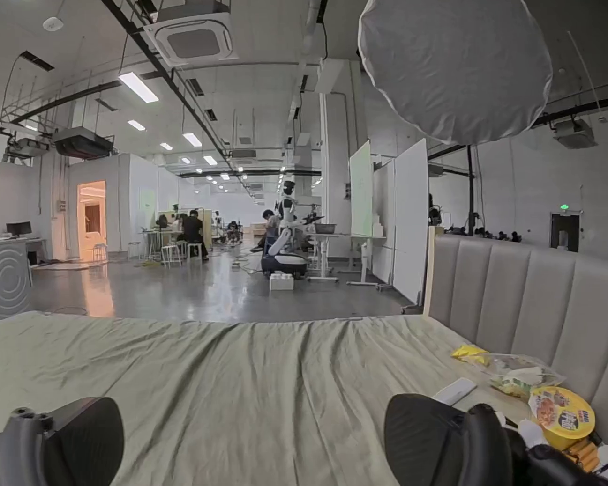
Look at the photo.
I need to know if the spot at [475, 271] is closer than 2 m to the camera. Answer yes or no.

Yes.

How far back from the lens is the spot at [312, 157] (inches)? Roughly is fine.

Approximately 296 in.

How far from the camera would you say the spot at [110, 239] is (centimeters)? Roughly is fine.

Approximately 586 cm.

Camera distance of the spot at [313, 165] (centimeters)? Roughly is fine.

Approximately 751 cm.

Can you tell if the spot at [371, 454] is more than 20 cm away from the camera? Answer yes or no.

Yes.

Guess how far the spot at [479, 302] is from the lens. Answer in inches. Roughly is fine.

Approximately 30 in.

